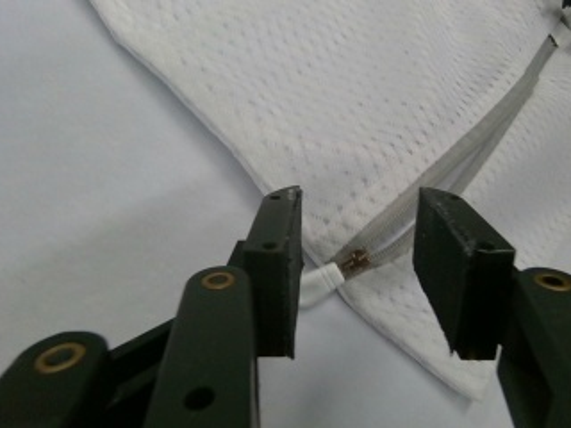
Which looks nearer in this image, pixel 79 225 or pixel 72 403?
pixel 72 403

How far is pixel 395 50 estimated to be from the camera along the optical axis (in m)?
0.195

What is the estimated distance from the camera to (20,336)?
110mm

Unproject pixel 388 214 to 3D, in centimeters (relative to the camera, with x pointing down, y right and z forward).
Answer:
(0.0, 4.2, 15.7)

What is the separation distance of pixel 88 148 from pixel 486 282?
123 millimetres

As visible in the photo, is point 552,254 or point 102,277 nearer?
point 102,277

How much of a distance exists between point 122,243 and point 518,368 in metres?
0.111

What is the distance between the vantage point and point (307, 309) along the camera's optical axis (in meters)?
0.138

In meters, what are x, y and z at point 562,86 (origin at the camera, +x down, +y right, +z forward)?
(-0.084, 0.183, 0.238)

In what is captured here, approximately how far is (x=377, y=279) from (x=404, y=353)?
30mm

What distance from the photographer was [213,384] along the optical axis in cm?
5.1

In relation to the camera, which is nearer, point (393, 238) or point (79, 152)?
point (79, 152)

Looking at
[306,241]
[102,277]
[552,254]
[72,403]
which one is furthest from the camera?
[552,254]

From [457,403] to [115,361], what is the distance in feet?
0.437

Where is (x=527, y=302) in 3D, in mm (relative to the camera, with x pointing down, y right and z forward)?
(15, 41, 62)

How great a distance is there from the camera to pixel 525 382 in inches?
2.55

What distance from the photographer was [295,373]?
0.129 metres

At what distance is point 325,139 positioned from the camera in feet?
0.526

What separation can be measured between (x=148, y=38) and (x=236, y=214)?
3.02 inches

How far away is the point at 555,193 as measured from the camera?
203 millimetres

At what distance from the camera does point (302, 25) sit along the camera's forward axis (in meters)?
0.180

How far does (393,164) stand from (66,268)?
126 millimetres

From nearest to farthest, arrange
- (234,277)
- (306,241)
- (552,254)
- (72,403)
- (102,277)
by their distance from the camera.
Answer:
(72,403) → (234,277) → (102,277) → (306,241) → (552,254)
